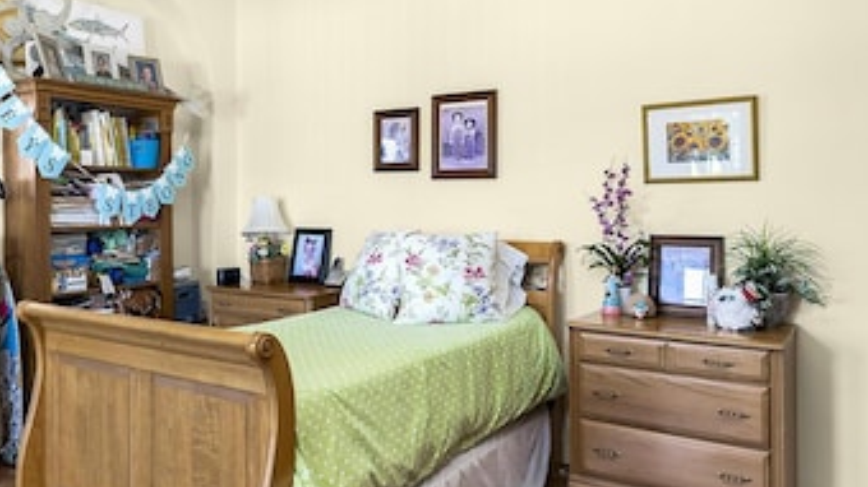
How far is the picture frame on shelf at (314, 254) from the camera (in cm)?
418.4
